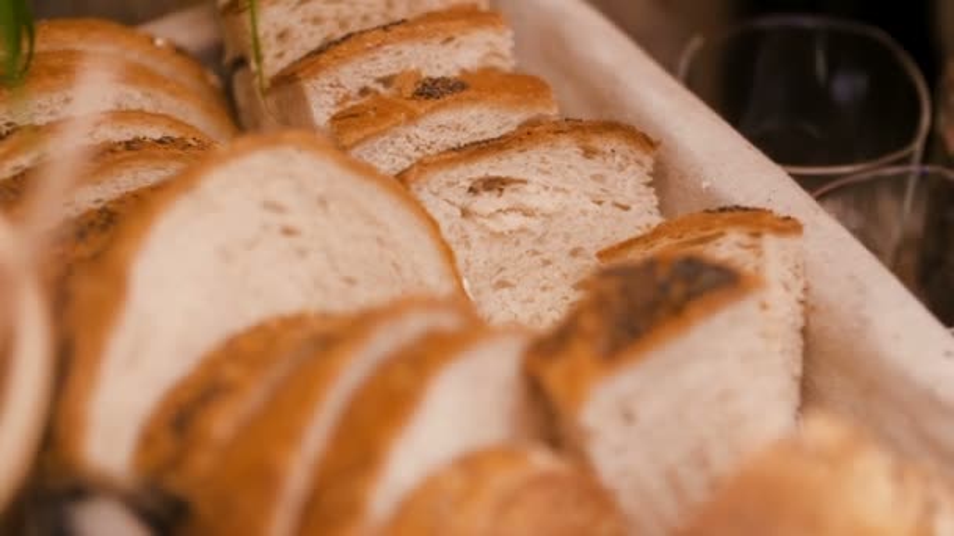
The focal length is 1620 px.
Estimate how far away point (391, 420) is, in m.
0.281
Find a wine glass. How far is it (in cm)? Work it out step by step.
Location: (813, 94)
Endpoints: (684, 54), (929, 126)
Span in the image = sqrt((929 - 684)^2 + (126 - 54)^2) = 255 px
Physical span ≈ 7.9 cm
Depth = focal length * physical span / span in the image = 1620 * 7.9 / 255 = 50.2 cm
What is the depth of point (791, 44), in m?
0.513
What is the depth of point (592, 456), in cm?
29.8
